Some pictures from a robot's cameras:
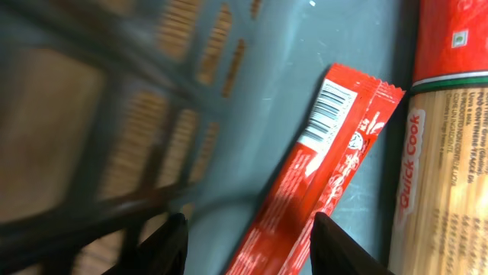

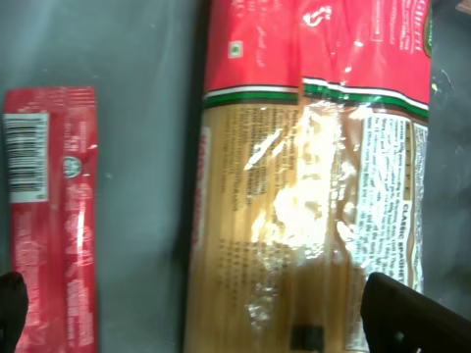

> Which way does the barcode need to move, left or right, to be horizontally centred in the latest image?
right
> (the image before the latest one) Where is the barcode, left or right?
right
